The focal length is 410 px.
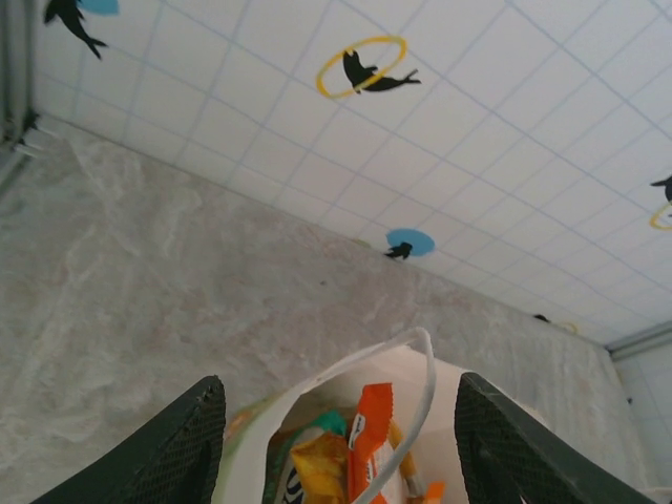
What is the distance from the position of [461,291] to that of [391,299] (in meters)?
0.178

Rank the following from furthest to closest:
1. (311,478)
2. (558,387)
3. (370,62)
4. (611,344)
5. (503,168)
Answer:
(611,344)
(558,387)
(503,168)
(370,62)
(311,478)

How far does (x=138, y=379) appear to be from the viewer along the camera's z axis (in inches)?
15.52

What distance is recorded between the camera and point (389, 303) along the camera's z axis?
0.629 m

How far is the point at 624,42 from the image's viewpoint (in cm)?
42.7

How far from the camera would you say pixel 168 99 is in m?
0.494

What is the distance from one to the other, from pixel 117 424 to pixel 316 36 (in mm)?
426

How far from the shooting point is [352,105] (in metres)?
0.494

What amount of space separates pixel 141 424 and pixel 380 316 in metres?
0.342

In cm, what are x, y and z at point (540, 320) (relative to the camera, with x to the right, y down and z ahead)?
(42.1, 13.7, 83.8)

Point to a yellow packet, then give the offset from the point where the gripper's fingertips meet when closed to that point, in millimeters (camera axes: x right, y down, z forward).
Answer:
(316, 462), offset (-12, 84, 135)

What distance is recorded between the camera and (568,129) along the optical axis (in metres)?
0.510

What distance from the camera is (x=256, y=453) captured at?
0.169m

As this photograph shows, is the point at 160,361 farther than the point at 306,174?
No

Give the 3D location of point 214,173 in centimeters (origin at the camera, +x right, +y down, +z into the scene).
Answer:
(-17.1, -11.4, 58.5)

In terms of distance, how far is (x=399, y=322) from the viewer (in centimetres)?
61.9

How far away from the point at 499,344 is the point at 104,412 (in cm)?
60.8

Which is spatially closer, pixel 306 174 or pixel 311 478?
pixel 311 478
